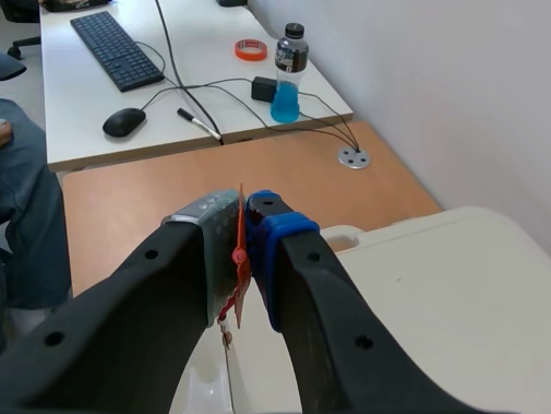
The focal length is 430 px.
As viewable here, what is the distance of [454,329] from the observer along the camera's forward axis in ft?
1.465

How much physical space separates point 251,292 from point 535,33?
562mm

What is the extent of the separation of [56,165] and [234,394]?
0.666 m

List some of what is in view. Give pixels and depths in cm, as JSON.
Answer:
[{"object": "bottle", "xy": [287, 73], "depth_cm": 92.6}, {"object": "keyboard", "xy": [117, 47], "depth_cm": 113.6}]

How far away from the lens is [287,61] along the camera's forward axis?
89.0 cm

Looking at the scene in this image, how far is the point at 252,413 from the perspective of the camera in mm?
376

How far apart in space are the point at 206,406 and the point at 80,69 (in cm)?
97.7

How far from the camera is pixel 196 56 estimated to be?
1.164 m

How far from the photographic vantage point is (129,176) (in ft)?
2.811

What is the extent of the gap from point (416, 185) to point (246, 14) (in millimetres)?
845

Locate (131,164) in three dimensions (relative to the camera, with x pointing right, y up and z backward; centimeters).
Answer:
(-29.4, 8.7, -87.9)

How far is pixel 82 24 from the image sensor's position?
3.963 ft

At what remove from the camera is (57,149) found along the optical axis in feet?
2.866

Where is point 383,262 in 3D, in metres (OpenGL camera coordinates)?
(0.125, -0.064, -0.493)

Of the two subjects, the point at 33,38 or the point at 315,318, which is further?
the point at 33,38

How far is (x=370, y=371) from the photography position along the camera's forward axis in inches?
2.41

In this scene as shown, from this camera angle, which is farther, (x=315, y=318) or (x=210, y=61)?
(x=210, y=61)
